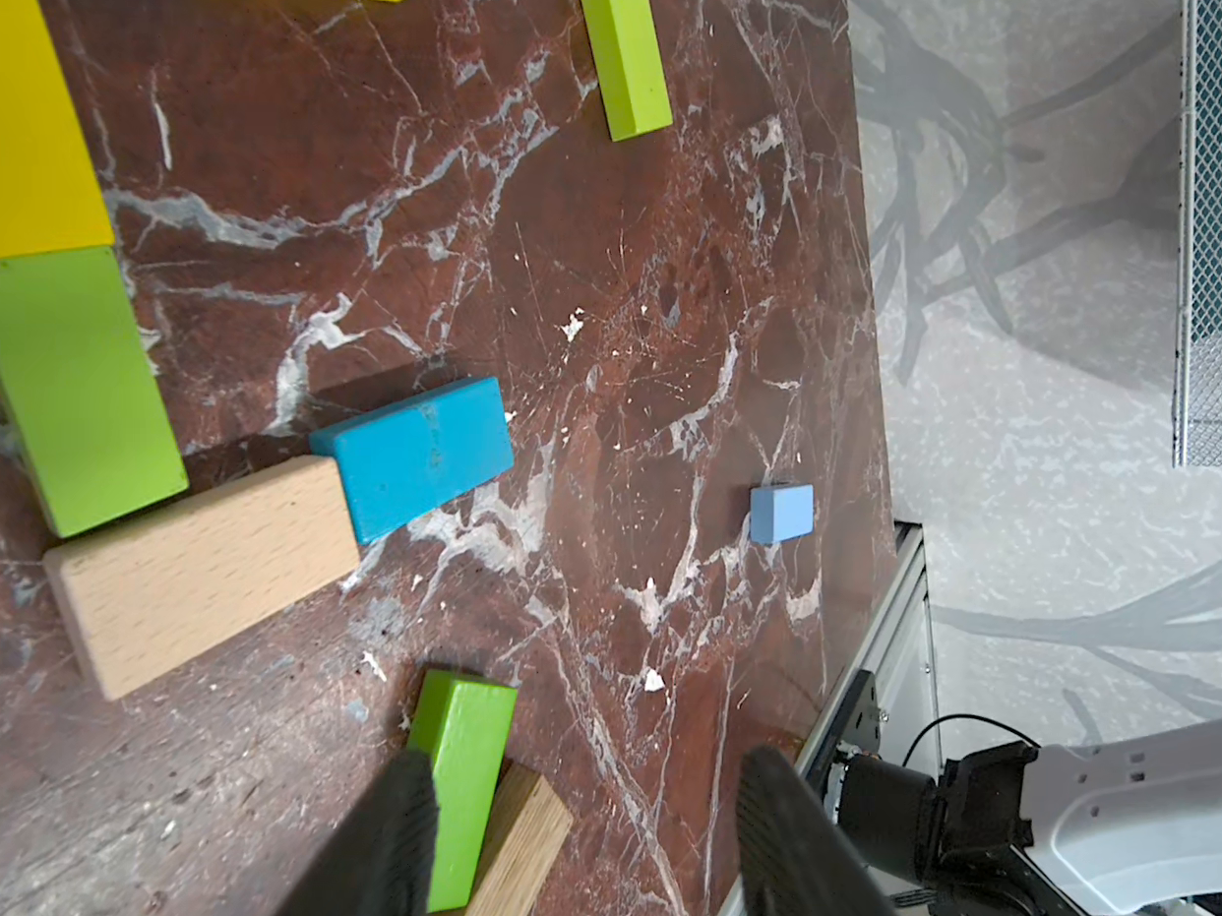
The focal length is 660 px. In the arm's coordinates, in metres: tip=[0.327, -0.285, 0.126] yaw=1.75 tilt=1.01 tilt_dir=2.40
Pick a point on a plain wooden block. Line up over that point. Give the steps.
Plain wooden block: pixel (201, 568)
Spot straight below the gripper: (236, 645)
Offset right in the image ~ -0.015 m
Offset up in the image ~ 0.021 m
Image right, in the arm's axes = (cos(yaw), sin(yaw)) = (cos(1.75), sin(1.75)) = (-0.178, 0.984)
Image up, in the arm's axes = (-sin(yaw), cos(yaw)) = (-0.984, -0.178)
Move = offset right * image right + offset up * image up = -0.015 * (-0.178, 0.984) + 0.021 * (-0.984, -0.178) = (-0.018, -0.018) m
New position = tip + move = (0.327, -0.285) + (-0.018, -0.018) = (0.309, -0.303) m
Length of the move = sqrt((-0.018)**2 + (-0.018)**2) = 0.025 m
Lined up before moving (within 0.02 m)? 0.025 >= 0.02, so no
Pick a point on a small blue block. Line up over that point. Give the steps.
Small blue block: pixel (424, 449)
Spot straight below the gripper: (236, 645)
Offset right in the image ~ 0.044 m
Offset up in the image ~ 0.046 m
Image right, in the arm's axes = (cos(yaw), sin(yaw)) = (cos(1.75), sin(1.75)) = (-0.178, 0.984)
Image up, in the arm's axes = (-sin(yaw), cos(yaw)) = (-0.984, -0.178)
Move = offset right * image right + offset up * image up = 0.044 * (-0.178, 0.984) + 0.046 * (-0.984, -0.178) = (-0.053, 0.035) m
New position = tip + move = (0.327, -0.285) + (-0.053, 0.035) = (0.274, -0.250) m
Length of the move = sqrt((-0.053)**2 + 0.035**2) = 0.064 m
Lined up before moving (within 0.02 m)? 0.064 >= 0.02, so no
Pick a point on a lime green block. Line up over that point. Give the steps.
Lime green block: pixel (50, 309)
Spot straight below the gripper: (236, 645)
Offset right in the image ~ -0.043 m
Offset up in the image ~ 0.071 m
Image right, in the arm's axes = (cos(yaw), sin(yaw)) = (cos(1.75), sin(1.75)) = (-0.178, 0.984)
Image up, in the arm's axes = (-sin(yaw), cos(yaw)) = (-0.984, -0.178)
Move = offset right * image right + offset up * image up = -0.043 * (-0.178, 0.984) + 0.071 * (-0.984, -0.178) = (-0.062, -0.055) m
New position = tip + move = (0.327, -0.285) + (-0.062, -0.055) = (0.265, -0.340) m
Length of the move = sqrt((-0.062)**2 + (-0.055)**2) = 0.083 m
Lined up before moving (within 0.02 m)? 0.083 >= 0.02, so no
